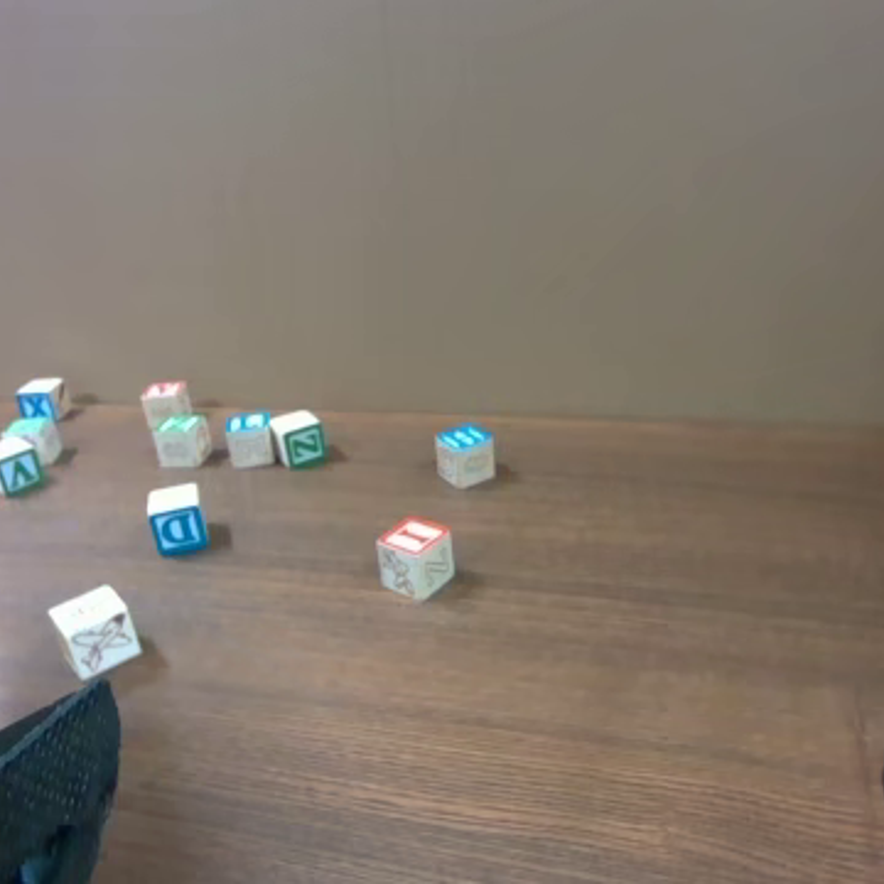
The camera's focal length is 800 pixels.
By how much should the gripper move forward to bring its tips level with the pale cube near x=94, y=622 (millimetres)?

232 millimetres

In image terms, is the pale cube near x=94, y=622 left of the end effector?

yes

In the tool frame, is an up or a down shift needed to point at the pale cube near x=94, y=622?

down

